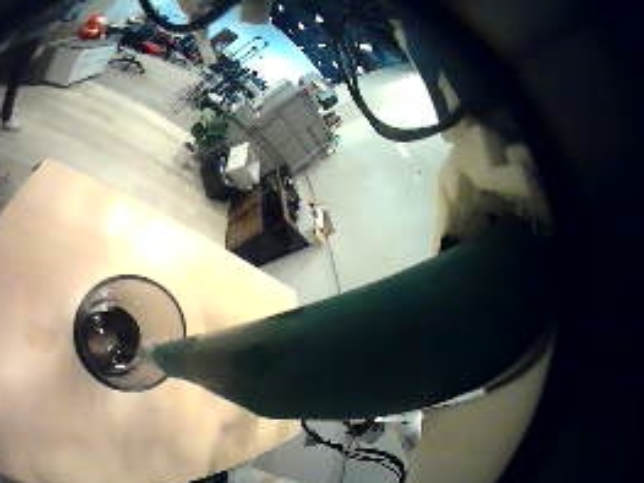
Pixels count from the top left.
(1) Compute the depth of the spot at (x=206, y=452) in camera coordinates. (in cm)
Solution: 20.5 cm
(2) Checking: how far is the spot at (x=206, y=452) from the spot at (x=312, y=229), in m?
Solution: 1.521 m
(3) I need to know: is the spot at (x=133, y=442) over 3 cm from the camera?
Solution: yes
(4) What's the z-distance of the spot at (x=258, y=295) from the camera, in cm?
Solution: 69.6 cm
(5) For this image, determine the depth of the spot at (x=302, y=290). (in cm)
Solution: 157.7 cm
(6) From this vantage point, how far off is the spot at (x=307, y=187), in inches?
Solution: 87.3 in
